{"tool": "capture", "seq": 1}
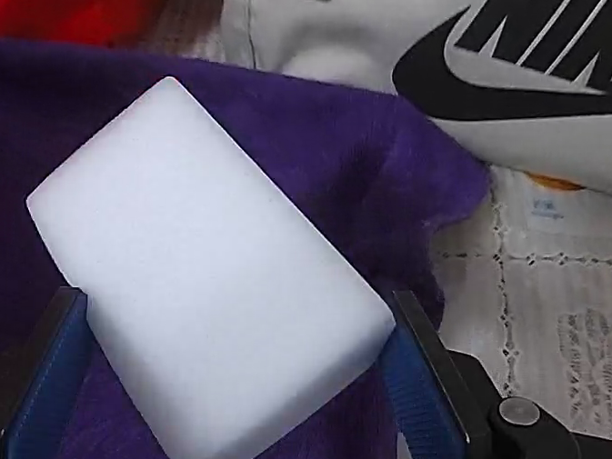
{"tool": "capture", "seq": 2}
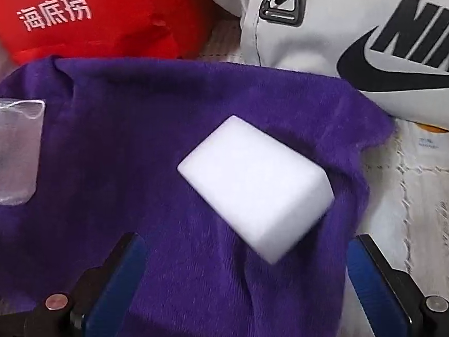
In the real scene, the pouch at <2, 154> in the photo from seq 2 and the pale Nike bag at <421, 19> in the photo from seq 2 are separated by 351 millimetres, point to point.
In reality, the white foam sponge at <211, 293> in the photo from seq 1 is 49 millimetres wide.
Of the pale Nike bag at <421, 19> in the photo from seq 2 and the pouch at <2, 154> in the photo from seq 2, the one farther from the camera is the pouch.
